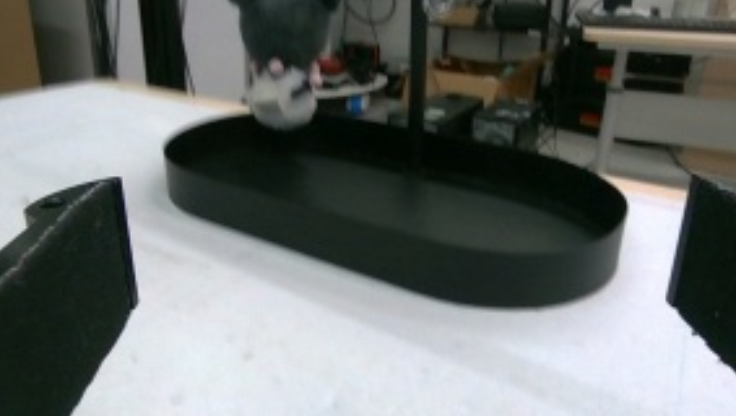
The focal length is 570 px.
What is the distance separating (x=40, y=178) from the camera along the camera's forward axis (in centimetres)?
39.1

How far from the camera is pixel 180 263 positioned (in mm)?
293

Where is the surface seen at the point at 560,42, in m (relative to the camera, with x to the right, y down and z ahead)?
(0.983, -0.848, 2.893)

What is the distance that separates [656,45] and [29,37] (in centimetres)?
200.7

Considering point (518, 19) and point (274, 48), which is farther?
point (518, 19)

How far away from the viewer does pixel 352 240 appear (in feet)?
0.929

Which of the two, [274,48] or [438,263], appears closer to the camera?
[438,263]

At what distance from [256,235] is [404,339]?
11.5cm

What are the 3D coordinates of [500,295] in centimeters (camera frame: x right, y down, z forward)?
(6.0, 3.9, 26.3)

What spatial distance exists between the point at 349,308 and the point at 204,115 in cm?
36.5

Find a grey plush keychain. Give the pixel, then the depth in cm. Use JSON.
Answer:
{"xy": [279, 14], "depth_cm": 37.2}

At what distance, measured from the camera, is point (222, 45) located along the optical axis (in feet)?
7.313

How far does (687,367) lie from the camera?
0.771 feet

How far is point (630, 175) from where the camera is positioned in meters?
2.341

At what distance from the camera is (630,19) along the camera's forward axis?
1453 mm

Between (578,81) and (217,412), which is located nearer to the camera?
(217,412)

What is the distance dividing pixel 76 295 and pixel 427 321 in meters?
0.199

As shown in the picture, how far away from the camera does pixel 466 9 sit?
10.551 feet

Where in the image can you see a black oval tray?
[401,227]
